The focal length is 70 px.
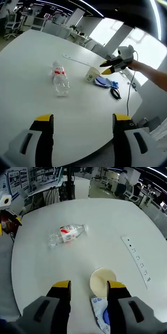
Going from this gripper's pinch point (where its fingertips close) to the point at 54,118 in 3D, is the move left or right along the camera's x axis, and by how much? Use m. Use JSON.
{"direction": "left", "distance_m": 0.086}

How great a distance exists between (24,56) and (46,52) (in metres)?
0.17

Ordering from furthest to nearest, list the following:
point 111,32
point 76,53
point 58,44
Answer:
point 111,32, point 76,53, point 58,44

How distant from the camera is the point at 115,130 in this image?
7.6 cm

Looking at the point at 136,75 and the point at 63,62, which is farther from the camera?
the point at 136,75

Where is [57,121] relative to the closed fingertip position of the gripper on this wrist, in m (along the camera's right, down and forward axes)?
(-0.078, 0.068, 0.070)

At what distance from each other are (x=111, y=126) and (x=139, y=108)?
2219mm

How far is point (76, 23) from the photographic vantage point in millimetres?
4195

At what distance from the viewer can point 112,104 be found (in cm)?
43.7

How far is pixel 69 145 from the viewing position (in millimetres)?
157

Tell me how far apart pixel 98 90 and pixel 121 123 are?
0.38 meters

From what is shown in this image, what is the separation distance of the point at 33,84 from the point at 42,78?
0.151 feet

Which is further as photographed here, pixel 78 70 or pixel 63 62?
pixel 78 70

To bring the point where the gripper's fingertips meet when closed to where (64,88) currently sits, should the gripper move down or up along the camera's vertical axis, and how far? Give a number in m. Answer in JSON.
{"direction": "up", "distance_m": 0.030}

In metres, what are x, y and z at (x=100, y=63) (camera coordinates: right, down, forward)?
(0.226, -0.262, 0.939)

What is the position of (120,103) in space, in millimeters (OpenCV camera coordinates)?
(293, 159, 513)

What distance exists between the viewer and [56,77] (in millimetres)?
269

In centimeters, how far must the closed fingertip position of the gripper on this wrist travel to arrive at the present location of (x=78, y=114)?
14.8

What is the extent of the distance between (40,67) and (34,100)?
7.15 inches

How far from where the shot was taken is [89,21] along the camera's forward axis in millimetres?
4147

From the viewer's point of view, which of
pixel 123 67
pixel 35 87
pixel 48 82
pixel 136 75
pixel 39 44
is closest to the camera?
pixel 35 87

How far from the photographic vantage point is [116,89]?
2.090 feet

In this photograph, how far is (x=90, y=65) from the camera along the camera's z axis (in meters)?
0.68

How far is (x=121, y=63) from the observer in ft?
1.01

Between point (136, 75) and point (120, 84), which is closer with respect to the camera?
point (120, 84)

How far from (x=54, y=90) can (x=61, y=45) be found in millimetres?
568

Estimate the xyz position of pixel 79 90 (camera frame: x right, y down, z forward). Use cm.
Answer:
(-1.8, 3.3, 35.6)
